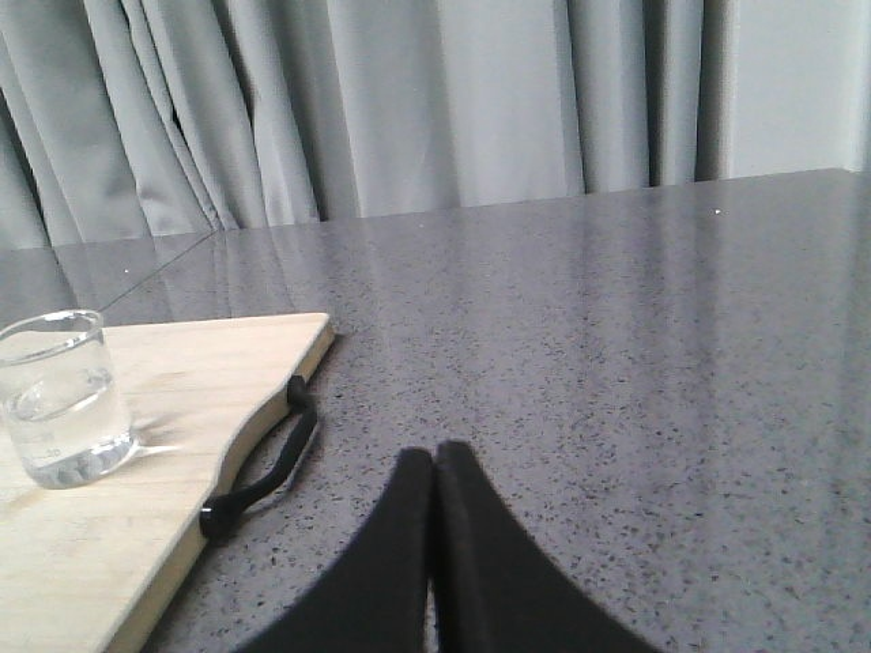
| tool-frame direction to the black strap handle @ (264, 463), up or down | down |
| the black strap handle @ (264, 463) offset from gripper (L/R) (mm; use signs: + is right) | -79 |
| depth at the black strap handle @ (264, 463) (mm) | 305 |
